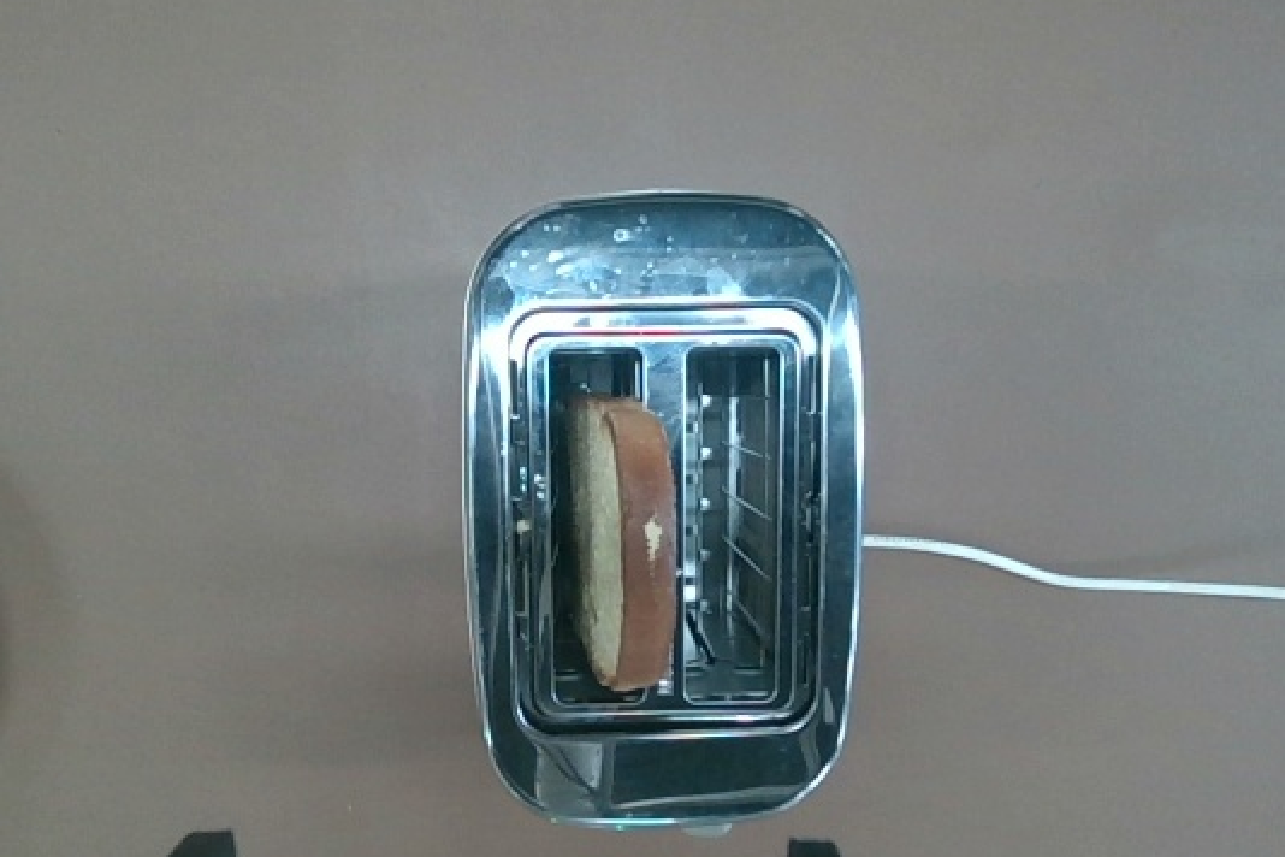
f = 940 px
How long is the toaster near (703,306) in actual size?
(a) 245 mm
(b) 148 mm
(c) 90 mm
a
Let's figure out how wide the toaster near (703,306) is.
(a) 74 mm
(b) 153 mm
b
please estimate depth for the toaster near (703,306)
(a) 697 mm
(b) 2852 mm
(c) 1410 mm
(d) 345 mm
d
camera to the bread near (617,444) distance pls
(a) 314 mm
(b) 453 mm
a
